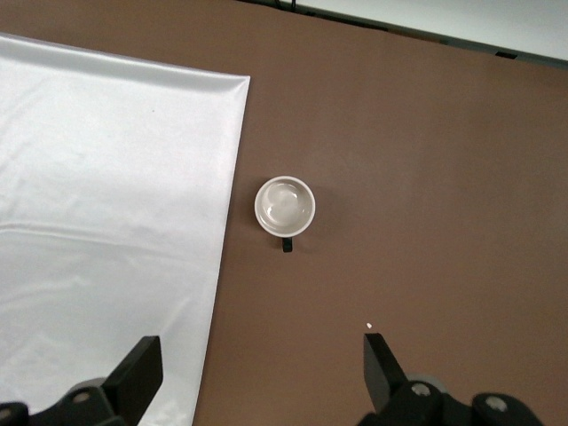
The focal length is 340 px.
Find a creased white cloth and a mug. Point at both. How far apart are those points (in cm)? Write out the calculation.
Creased white cloth: at (119, 145), depth ≈ 60.5 cm
Mug: at (285, 201), depth ≈ 61.9 cm
Offset in the image plane ≈ 31.0 cm
Depth offset = 61.9 − 60.5 = 1.4 cm
Total distance = √(offset in the image plane² + depth offset²) = √(31.0² + 1.4²) = 31.0 cm
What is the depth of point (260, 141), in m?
0.611
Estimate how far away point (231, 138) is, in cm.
60.8
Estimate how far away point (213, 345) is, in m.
0.640
